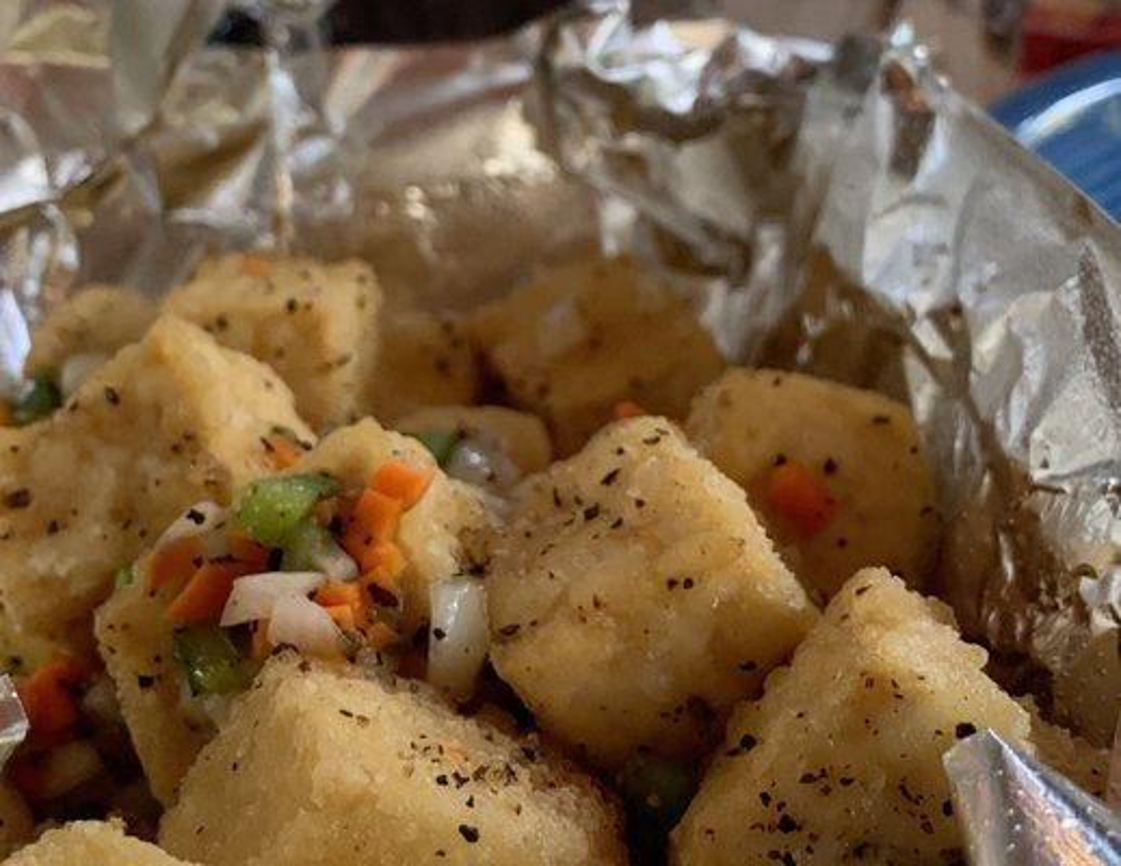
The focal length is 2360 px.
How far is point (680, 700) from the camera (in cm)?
17.2
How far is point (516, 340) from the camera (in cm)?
22.8
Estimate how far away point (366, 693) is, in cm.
16.8
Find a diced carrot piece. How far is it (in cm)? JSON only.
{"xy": [206, 592], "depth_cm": 17.8}
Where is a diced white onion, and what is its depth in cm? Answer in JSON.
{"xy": [457, 635], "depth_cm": 17.6}
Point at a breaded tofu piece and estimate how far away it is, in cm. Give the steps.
Position in the image: (156, 639)
Opposite edges: (122, 709), (442, 475)
Span in the image = sqrt((442 - 122)^2 + (709 - 475)^2) = 396 px
Real span: about 3.0 cm
Distance = focal length * real span / span in the image = 2360 * 3.0 / 396 = 17.9 cm
